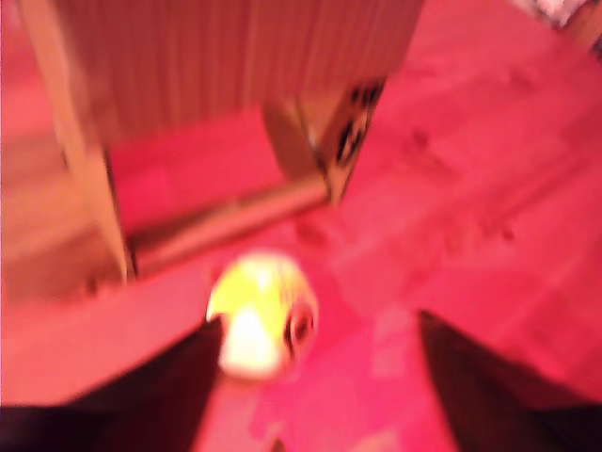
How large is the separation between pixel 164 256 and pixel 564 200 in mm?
321

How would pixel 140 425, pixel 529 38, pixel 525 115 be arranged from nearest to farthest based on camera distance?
pixel 140 425 → pixel 525 115 → pixel 529 38

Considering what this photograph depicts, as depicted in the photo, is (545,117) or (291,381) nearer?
(291,381)

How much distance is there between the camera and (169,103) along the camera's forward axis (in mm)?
160

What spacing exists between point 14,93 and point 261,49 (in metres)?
0.241

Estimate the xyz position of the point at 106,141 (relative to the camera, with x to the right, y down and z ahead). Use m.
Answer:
(-0.072, -0.032, 0.156)

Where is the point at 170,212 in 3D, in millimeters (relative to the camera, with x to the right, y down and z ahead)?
(-77, -10, 244)

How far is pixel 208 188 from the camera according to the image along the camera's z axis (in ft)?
0.840

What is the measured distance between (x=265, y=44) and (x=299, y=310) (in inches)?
4.53

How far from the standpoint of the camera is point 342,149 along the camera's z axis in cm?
27.2

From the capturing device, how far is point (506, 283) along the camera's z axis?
0.959ft

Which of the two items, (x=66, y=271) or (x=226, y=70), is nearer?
(x=226, y=70)

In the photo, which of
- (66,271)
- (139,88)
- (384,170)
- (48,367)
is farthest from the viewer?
(384,170)

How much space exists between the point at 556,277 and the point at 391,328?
13.8cm

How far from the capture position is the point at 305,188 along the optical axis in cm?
28.6

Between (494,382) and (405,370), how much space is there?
0.552ft

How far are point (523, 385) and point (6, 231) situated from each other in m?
0.270

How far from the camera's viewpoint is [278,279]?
19.9cm

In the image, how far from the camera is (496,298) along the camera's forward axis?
284 mm

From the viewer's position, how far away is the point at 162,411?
85mm

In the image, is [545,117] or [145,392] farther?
[545,117]

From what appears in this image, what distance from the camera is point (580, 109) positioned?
44.5 centimetres

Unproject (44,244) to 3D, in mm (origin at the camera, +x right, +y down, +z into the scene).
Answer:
(-149, 8, 245)
